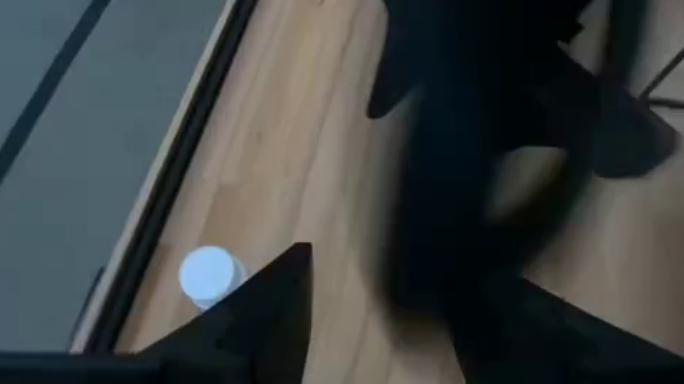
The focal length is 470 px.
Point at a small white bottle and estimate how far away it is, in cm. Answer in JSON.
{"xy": [214, 274], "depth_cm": 36.0}
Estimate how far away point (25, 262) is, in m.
1.384
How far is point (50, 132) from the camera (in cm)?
159.7
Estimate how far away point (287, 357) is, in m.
0.075
